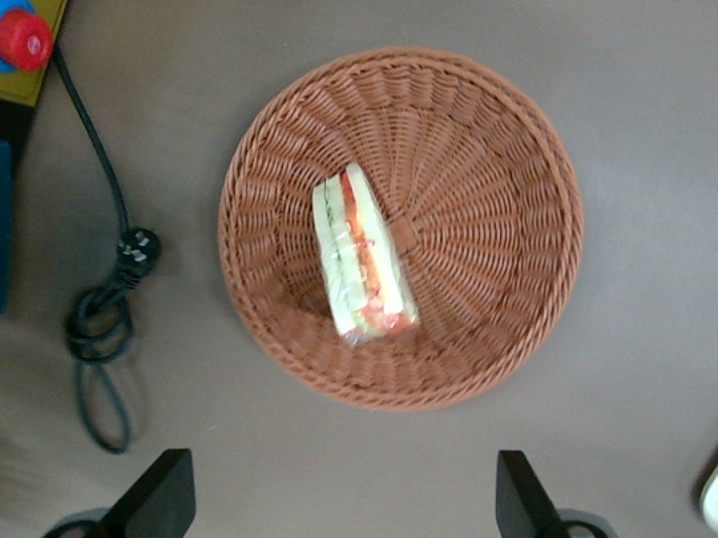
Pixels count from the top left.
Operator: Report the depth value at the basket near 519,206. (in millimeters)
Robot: About 449 millimeters from the camera.
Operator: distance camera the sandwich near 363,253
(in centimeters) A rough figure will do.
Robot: Somewhere near 38 centimeters.
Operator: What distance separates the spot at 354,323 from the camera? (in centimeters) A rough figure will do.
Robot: Roughly 36 centimeters.
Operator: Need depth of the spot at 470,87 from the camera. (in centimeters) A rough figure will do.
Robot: 40 centimeters from the camera.
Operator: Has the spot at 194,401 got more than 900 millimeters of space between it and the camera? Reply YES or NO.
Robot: NO
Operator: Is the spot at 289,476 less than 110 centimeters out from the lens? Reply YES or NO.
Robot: YES
